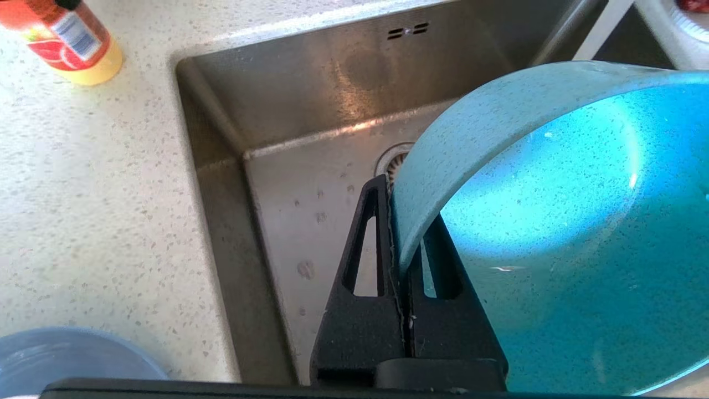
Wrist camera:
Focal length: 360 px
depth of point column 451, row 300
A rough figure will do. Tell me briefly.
Depth: 0.08 m.
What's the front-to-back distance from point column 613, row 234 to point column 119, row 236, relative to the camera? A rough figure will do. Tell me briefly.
Looks like 0.12 m.
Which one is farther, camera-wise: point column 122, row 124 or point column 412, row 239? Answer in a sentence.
The farther one is point column 122, row 124.
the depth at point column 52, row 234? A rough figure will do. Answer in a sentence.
Point column 52, row 234 sits about 0.26 m away.
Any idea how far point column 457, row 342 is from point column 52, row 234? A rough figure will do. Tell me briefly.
Close to 0.31 m.
